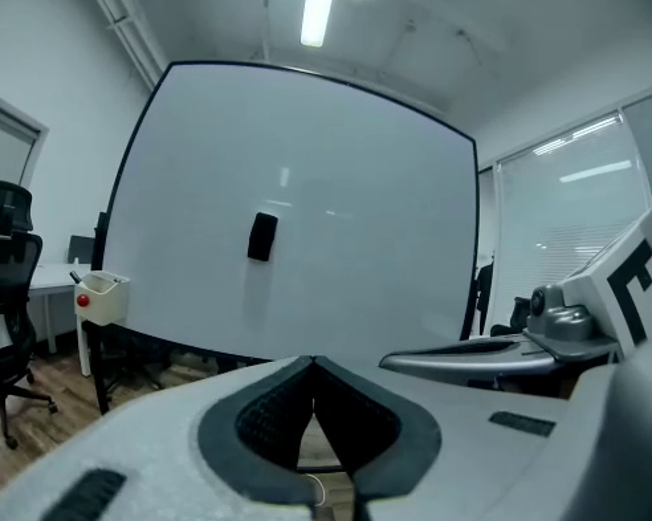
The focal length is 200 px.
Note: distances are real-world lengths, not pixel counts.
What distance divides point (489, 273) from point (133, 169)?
7.706 feet

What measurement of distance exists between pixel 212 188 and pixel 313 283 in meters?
0.351

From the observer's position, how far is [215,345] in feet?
1.459

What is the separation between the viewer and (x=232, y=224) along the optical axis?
0.454 metres

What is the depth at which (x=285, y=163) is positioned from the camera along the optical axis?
18.96 inches

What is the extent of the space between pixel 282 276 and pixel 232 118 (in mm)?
457

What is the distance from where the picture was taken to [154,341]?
406 mm

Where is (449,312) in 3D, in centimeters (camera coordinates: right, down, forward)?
(41.2, 17.0, 60.3)

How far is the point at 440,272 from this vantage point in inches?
23.25

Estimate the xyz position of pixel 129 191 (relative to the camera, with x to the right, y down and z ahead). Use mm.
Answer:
(-530, -190, 383)

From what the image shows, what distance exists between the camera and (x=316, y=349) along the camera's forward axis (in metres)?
0.503

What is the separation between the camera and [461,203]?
614 millimetres

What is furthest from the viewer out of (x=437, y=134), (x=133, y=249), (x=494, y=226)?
(x=494, y=226)

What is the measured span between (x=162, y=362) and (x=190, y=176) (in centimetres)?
181.6

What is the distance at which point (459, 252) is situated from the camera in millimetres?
609

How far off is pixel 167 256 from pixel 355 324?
523 mm

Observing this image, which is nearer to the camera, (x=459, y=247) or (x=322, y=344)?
(x=322, y=344)

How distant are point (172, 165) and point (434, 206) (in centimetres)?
76.6

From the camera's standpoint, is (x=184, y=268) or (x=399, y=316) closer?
(x=184, y=268)

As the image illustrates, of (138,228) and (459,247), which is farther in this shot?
(459,247)

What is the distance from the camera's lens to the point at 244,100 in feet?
1.484

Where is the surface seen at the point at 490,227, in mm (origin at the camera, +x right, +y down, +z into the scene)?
(1600, -317, 1643)

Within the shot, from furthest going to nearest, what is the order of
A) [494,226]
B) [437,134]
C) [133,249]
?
[494,226] → [437,134] → [133,249]
